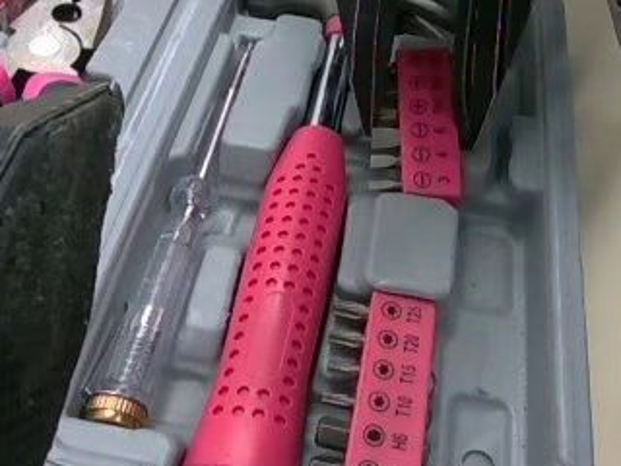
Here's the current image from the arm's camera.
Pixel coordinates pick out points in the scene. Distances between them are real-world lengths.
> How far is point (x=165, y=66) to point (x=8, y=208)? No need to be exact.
16 cm
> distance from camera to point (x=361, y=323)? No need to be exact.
18 cm
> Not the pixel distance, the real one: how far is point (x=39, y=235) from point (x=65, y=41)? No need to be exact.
17 cm
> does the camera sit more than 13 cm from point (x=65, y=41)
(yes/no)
yes
